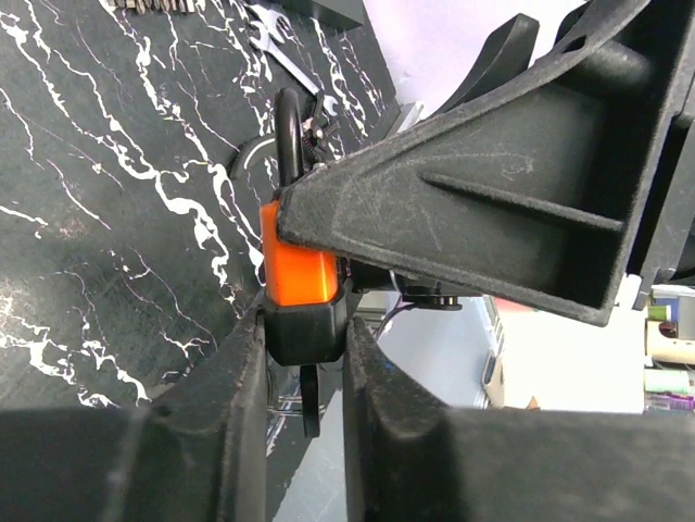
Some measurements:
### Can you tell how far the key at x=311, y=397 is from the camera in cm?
13 cm

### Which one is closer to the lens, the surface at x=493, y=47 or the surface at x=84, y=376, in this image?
the surface at x=493, y=47

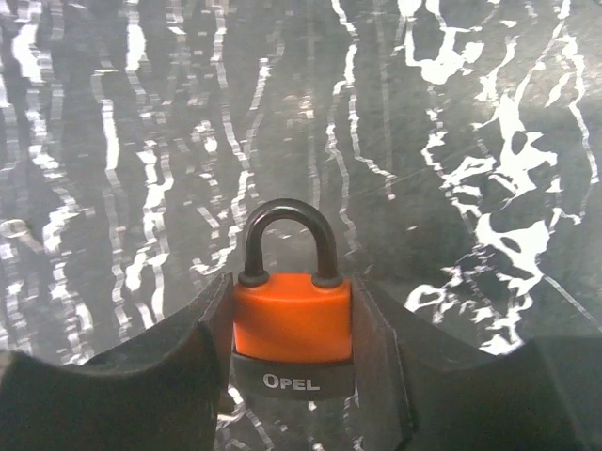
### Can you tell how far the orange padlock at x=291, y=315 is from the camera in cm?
14 cm

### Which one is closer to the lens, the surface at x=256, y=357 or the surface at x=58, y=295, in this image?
the surface at x=256, y=357

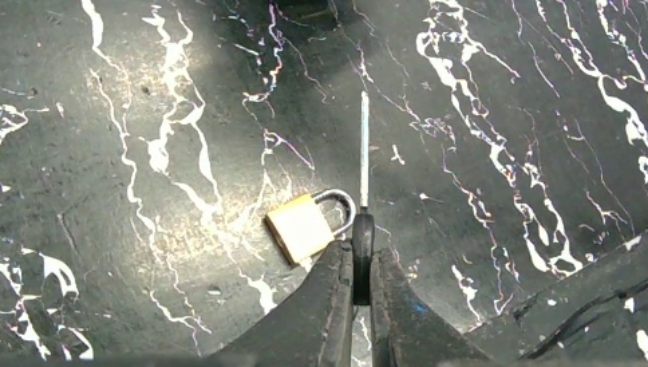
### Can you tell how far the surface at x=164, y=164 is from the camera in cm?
37 cm

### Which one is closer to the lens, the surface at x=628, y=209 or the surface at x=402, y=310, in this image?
the surface at x=402, y=310

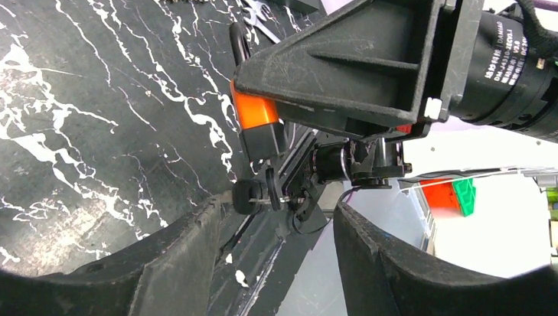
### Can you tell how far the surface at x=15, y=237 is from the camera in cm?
25 cm

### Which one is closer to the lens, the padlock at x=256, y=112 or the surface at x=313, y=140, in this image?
the padlock at x=256, y=112

